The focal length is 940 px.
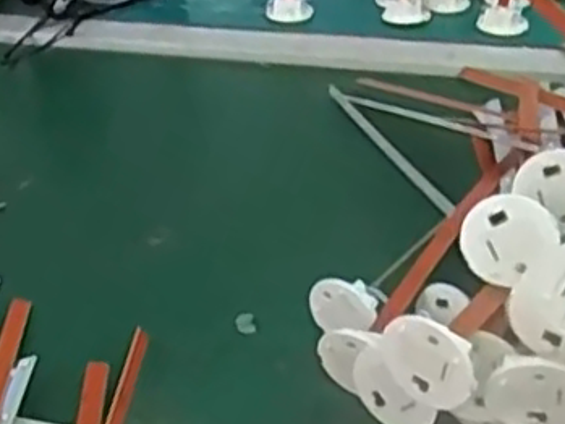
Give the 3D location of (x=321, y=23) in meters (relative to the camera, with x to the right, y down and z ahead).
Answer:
(0.033, -0.162, 0.811)

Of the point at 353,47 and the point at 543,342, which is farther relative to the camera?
the point at 353,47

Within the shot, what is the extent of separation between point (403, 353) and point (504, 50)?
0.441 metres

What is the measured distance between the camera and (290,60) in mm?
750

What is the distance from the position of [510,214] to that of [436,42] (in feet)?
1.244

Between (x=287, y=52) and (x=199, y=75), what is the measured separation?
0.073m

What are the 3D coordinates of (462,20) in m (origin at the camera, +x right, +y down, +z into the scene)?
(0.152, -0.163, 0.810)

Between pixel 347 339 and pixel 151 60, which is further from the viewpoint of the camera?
pixel 151 60

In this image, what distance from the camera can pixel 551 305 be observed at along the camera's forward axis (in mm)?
357

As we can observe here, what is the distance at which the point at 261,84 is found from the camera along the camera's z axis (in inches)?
29.23

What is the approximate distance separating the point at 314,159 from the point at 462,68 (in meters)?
0.157

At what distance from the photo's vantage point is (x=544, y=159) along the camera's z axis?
432mm

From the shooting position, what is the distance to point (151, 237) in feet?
1.800

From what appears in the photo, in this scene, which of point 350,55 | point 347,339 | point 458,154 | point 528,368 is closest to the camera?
point 528,368

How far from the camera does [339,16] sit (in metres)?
0.825

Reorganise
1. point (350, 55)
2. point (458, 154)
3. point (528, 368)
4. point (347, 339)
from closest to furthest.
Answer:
point (528, 368)
point (347, 339)
point (458, 154)
point (350, 55)

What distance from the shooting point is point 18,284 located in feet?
1.678

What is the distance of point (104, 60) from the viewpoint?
2.519ft

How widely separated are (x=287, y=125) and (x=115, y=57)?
167 mm

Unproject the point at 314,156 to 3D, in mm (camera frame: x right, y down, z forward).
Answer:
(22, -39, 665)

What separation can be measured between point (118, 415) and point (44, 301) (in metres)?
0.110

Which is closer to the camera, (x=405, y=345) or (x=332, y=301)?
(x=405, y=345)

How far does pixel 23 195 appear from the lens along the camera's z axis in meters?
0.592
